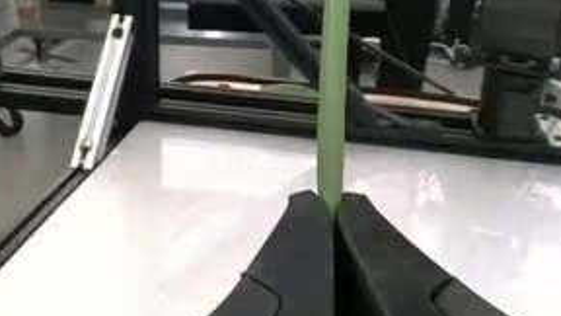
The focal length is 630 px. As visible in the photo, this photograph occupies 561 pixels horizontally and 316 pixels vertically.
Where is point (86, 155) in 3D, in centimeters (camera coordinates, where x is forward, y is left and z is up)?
(53.7, 16.7, 0.3)

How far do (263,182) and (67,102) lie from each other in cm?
23.1

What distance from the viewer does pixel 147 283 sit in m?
0.395

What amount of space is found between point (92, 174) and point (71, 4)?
101.84 inches

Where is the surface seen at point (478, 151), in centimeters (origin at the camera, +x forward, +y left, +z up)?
(59.1, -18.5, 0.7)

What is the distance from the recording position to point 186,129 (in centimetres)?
61.6

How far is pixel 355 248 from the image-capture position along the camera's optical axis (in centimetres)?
8.3

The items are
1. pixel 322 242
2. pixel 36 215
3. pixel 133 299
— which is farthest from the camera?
pixel 36 215

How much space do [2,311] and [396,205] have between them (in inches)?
11.48

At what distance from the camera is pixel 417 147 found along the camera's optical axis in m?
0.601

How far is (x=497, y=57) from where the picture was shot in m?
0.570

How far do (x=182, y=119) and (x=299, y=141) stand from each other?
12.0 centimetres

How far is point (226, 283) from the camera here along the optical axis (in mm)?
400

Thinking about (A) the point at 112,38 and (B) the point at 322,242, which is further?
(A) the point at 112,38

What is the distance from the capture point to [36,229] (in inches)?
17.49

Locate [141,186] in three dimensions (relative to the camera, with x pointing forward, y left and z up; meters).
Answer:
(0.509, 0.113, -0.022)

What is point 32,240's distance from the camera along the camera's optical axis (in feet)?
1.406

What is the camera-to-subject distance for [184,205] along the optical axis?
48.4 cm

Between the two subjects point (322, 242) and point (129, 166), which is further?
point (129, 166)

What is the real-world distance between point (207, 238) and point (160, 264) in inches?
1.72

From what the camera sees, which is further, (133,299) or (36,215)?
(36,215)

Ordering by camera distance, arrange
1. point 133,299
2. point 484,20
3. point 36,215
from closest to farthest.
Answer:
1. point 133,299
2. point 36,215
3. point 484,20

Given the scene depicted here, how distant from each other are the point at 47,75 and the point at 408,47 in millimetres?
511
